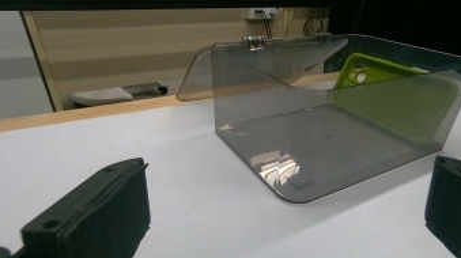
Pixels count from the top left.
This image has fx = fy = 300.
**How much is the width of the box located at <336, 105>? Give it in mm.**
254 millimeters.

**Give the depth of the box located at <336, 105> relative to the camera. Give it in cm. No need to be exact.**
21 centimeters.

